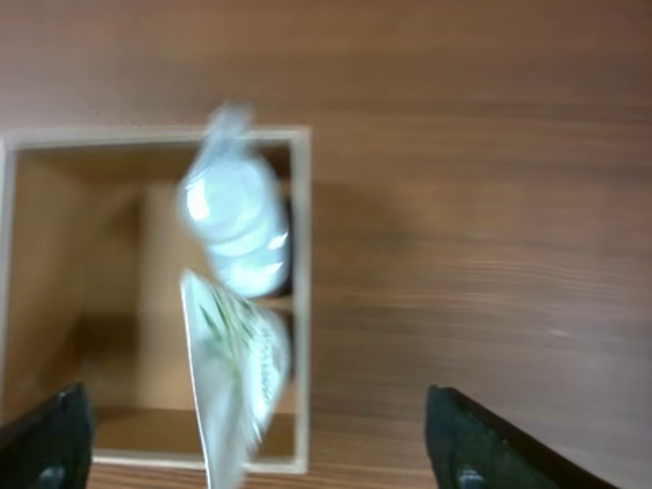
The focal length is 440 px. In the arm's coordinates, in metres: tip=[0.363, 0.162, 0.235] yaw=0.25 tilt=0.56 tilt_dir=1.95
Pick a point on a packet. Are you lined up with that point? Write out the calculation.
Packet: at (237, 332)
Where the gripper would land: (292, 341)
Offset right in the picture ≈ -0.019 m
Offset up in the picture ≈ 0.009 m
Picture right, in the arm's axes = (cos(yaw), sin(yaw)) = (cos(0.25), sin(0.25)) = (0.969, 0.247)
Picture up, in the arm's axes = (-sin(yaw), cos(yaw)) = (-0.247, 0.969)
Move = offset right × picture right + offset up × picture up = -0.019 × (0.969, 0.247) + 0.009 × (-0.247, 0.969) = (-0.021, 0.004) m
Goal = tip + move = (0.363, 0.162) + (-0.021, 0.004) = (0.342, 0.166) m
Distance to move = √((-0.021)² + 0.004²) = 0.021 m
Lined up (within 0.02 m)? 0.021 ≥ 0.02, so no
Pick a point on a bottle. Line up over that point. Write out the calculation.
Bottle: at (230, 205)
Where the gripper would land: (292, 341)
Offset right in the picture ≈ -0.024 m
Offset up in the picture ≈ 0.062 m
Picture right, in the arm's axes = (cos(yaw), sin(yaw)) = (cos(0.25), sin(0.25)) = (0.969, 0.247)
Picture up, in the arm's axes = (-sin(yaw), cos(yaw)) = (-0.247, 0.969)
Move = offset right × picture right + offset up × picture up = -0.024 × (0.969, 0.247) + 0.062 × (-0.247, 0.969) = (-0.039, 0.054) m
Goal = tip + move = (0.363, 0.162) + (-0.039, 0.054) = (0.324, 0.216) m
Distance to move = √((-0.039)² + 0.054²) = 0.067 m
Lined up before moving (within 0.02 m)? 0.067 ≥ 0.02, so no
